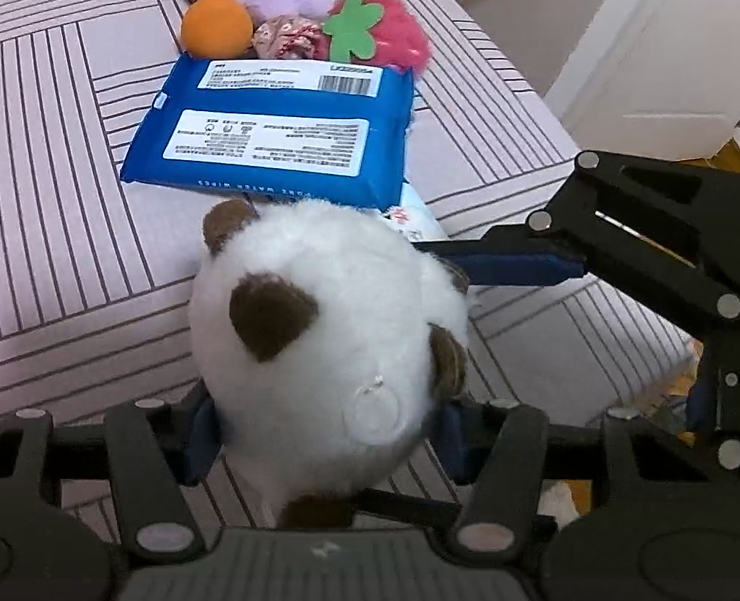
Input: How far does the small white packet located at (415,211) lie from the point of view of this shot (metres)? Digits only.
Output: 0.243
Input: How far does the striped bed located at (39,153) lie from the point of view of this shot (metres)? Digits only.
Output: 0.225
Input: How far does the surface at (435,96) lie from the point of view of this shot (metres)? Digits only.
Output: 0.313
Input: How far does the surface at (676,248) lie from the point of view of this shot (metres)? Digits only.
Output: 0.144
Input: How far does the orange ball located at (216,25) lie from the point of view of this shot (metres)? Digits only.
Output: 0.251
